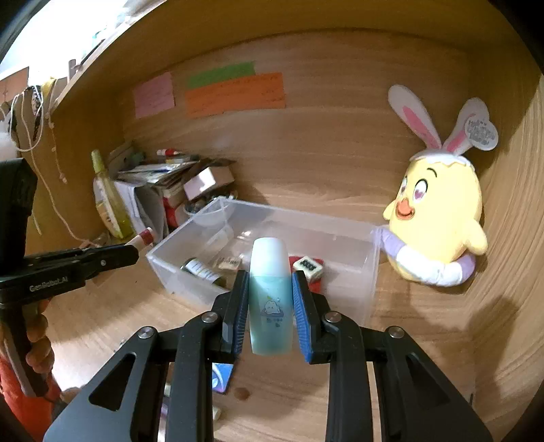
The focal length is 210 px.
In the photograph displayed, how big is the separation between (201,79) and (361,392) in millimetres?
457

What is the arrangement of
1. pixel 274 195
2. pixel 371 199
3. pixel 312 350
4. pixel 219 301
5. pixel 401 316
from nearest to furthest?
pixel 312 350 → pixel 219 301 → pixel 401 316 → pixel 371 199 → pixel 274 195

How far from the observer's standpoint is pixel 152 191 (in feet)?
1.144

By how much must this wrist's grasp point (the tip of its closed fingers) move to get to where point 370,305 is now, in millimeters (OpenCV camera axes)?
(87, 31, 27)

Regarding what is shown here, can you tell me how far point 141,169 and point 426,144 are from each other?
51.4cm

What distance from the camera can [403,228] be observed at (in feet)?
0.719

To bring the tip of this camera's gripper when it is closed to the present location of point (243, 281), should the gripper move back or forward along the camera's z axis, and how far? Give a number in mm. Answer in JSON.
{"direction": "back", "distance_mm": 22}

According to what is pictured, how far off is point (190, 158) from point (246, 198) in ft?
0.479

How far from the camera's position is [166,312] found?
252 millimetres

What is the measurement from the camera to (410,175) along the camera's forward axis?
22.0cm

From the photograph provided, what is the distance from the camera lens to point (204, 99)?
342 mm

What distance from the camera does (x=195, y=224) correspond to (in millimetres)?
305

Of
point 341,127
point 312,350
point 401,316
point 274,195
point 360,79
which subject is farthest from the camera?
point 274,195

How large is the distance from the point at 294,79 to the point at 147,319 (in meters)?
0.426

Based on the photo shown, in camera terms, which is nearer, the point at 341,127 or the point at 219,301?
the point at 219,301

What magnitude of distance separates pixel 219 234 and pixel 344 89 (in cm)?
31.6

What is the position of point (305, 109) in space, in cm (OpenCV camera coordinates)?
(6.0, -18.9, 30.0)

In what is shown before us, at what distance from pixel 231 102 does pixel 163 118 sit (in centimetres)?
18.4

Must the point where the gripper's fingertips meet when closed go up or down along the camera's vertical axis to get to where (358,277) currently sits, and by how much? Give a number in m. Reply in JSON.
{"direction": "down", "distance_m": 0.036}

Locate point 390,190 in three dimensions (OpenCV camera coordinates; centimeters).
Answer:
(21.4, -6.1, 31.9)

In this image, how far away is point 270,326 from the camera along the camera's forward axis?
101 millimetres

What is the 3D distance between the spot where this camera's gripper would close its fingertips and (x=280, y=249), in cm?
2.3

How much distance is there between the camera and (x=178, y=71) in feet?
1.043

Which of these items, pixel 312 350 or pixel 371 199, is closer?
pixel 312 350

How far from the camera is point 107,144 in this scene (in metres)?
0.415

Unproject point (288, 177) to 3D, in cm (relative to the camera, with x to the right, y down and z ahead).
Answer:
(3.8, -9.0, 38.0)

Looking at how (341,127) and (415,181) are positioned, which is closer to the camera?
(415,181)
